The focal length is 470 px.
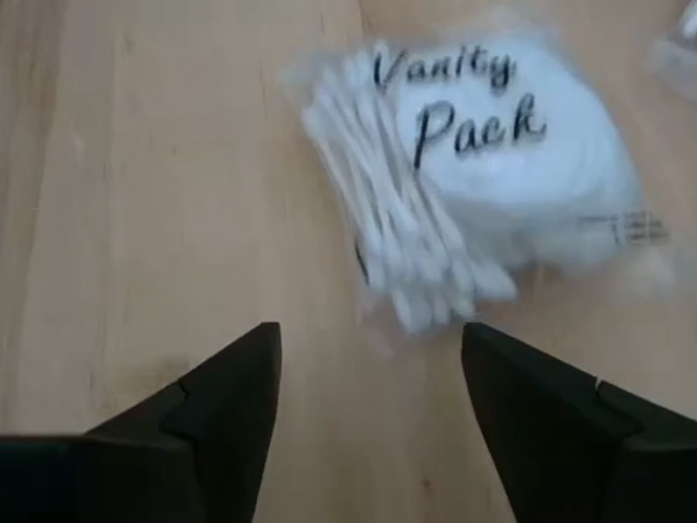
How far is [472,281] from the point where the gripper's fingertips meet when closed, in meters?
0.03

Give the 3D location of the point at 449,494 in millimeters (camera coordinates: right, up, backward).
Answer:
(23, -54, -108)

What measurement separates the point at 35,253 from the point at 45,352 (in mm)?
30

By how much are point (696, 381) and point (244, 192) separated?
13.3cm

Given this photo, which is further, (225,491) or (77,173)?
(77,173)

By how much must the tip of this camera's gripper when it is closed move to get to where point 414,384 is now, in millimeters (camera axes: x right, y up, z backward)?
(10, -11, -9)

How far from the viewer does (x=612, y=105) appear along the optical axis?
6.53 inches

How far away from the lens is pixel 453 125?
0.12 m

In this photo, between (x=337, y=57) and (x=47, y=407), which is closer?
(x=47, y=407)

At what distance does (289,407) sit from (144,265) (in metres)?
0.06

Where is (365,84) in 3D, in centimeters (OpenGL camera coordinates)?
(0.5, 5.0, -13.4)

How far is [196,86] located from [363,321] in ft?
0.33

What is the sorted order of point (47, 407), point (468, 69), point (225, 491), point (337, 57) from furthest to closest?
point (337, 57)
point (468, 69)
point (47, 407)
point (225, 491)

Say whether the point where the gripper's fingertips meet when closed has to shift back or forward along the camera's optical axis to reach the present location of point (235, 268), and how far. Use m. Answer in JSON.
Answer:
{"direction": "forward", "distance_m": 0.020}

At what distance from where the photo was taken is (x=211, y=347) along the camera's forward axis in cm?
11.9

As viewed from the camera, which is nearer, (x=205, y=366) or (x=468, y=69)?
(x=205, y=366)

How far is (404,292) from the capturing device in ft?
0.38

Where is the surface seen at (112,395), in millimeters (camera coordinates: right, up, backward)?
(-58, -33, -112)

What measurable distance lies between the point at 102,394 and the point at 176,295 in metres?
0.03

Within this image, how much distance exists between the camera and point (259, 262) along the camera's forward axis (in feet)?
0.43

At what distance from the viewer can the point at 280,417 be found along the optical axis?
0.11 metres

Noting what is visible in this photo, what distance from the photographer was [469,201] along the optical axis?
114 mm

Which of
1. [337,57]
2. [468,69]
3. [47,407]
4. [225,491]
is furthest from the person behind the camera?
[337,57]

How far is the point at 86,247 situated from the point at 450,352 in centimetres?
10.4

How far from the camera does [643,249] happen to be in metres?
0.14

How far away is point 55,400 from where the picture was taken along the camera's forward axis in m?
0.11

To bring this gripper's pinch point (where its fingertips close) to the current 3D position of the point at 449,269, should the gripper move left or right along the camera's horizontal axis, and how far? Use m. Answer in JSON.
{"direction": "right", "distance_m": 0.018}
